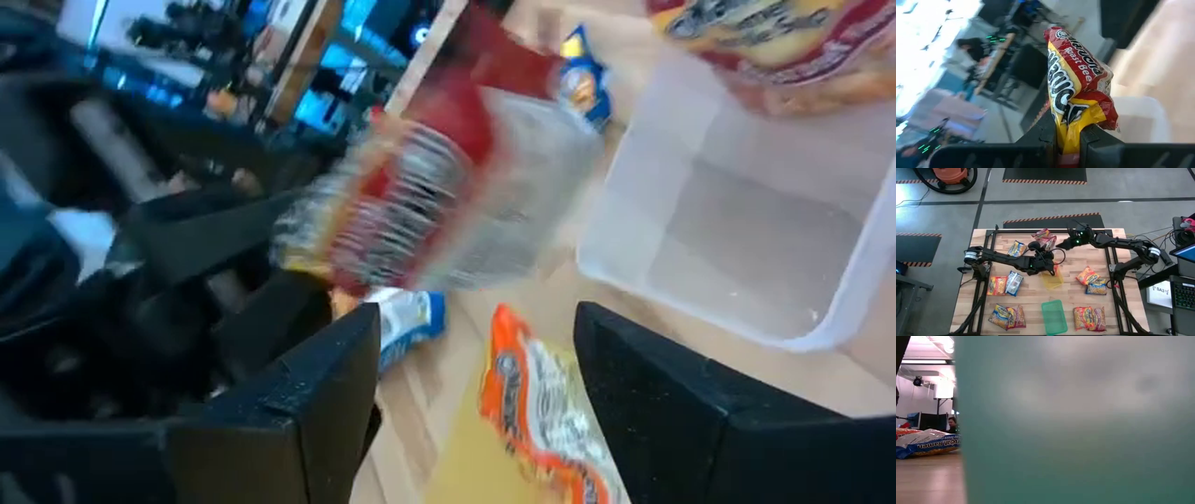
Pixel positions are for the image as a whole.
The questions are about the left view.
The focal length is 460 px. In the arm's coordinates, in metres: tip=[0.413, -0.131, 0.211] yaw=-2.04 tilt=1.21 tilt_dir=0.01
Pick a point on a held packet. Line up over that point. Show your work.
Held packet: pixel (419, 182)
Where the gripper would land: (804, 451)
Offset right in the picture ~ 0.003 m
Offset up in the picture ~ 0.031 m
Picture right, in the arm's axes = (cos(yaw), sin(yaw)) = (cos(-2.04), sin(-2.04)) = (-0.452, -0.892)
Picture up, in the arm's axes = (-sin(yaw), cos(yaw)) = (0.892, -0.452)
Move = offset right * picture right + offset up * picture up = 0.003 * (-0.452, -0.892) + 0.031 * (0.892, -0.452) = (0.026, -0.017) m
New position = tip + move = (0.413, -0.131) + (0.026, -0.017) = (0.439, -0.148) m
Length of the move = sqrt(0.026**2 + (-0.017)**2) = 0.031 m
Lined up before the move (within 0.02 m)? 0.031 >= 0.02, so no
